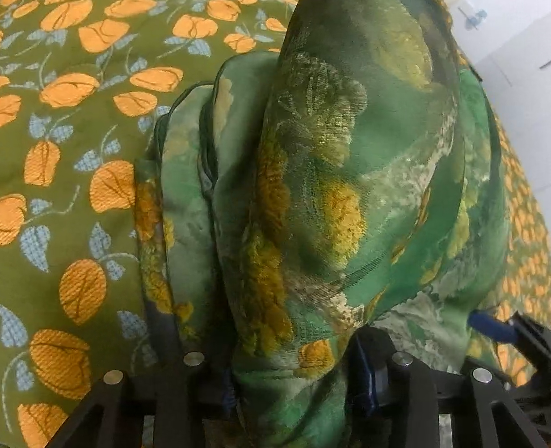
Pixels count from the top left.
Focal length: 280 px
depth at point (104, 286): 11.3 cm.
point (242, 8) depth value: 23.8 cm.
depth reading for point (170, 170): 11.2 cm.
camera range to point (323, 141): 6.5 cm.
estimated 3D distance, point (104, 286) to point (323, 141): 11.7 cm.
